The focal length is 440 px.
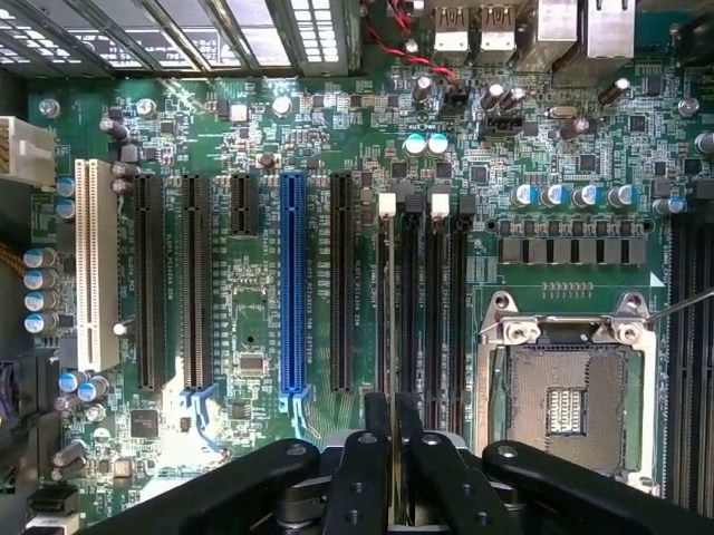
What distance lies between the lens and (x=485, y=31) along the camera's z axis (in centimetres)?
16.8

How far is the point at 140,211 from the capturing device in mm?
180

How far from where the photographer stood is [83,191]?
174 mm

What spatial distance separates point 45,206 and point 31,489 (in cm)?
12.4

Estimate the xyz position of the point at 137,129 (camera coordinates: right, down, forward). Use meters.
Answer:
(-0.094, -0.062, 0.188)

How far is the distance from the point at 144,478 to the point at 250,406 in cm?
5.8

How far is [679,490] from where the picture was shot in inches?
7.39

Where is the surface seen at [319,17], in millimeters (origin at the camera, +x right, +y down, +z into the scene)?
(-12, -82, 139)

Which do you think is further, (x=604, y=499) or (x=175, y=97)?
(x=175, y=97)

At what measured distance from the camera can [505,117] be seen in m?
0.176

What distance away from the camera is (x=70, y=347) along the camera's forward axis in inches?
7.33

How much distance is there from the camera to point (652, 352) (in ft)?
0.608

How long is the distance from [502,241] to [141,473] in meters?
0.187

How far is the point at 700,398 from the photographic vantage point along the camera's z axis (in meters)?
0.186

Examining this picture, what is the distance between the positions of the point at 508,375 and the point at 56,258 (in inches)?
7.93

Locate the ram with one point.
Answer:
(395, 446)

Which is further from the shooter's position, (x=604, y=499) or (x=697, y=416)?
(x=697, y=416)
